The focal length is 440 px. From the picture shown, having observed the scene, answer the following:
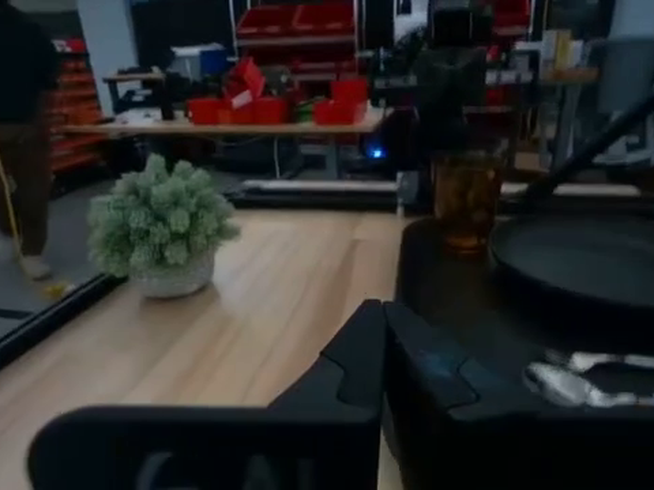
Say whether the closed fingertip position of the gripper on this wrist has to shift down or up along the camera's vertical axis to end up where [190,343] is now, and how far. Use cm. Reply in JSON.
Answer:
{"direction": "down", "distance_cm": 7.1}

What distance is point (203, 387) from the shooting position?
35.9 cm

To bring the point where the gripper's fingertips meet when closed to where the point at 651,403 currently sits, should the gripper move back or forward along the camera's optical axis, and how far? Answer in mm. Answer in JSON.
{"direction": "forward", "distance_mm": 203}

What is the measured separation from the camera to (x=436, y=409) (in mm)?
64

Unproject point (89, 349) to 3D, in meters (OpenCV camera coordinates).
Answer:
(-0.219, 0.096, 0.414)

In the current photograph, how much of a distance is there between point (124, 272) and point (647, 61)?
261.6 cm

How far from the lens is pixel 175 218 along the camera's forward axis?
42.5 cm

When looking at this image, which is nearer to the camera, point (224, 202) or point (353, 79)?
point (224, 202)

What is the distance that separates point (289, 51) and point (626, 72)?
2.432 meters

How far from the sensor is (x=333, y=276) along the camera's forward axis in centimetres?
52.4

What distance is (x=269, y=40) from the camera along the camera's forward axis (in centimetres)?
361.2

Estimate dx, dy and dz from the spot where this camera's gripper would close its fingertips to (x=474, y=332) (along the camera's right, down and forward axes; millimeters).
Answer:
(123, 62, 297)

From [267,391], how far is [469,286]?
256 millimetres

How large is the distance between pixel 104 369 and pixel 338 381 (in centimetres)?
38.4

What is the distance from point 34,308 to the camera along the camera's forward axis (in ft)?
6.984

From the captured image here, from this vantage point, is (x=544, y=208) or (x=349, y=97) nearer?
(x=544, y=208)

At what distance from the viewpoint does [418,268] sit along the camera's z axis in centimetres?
53.2

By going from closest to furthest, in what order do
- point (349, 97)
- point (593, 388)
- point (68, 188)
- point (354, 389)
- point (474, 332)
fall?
point (354, 389), point (593, 388), point (474, 332), point (349, 97), point (68, 188)

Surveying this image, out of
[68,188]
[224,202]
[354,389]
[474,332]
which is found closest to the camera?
[354,389]

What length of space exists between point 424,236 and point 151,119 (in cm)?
232.6

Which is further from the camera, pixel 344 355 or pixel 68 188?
pixel 68 188

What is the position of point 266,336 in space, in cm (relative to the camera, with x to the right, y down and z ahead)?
(-5.7, 8.7, 41.8)

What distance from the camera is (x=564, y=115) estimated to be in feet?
6.691

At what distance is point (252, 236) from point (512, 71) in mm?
406

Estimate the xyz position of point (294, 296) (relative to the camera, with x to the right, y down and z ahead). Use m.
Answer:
(-0.035, 0.056, 0.487)

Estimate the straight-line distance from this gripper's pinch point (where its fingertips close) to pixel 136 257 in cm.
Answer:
36.5

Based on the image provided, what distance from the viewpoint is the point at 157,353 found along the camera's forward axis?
402 mm
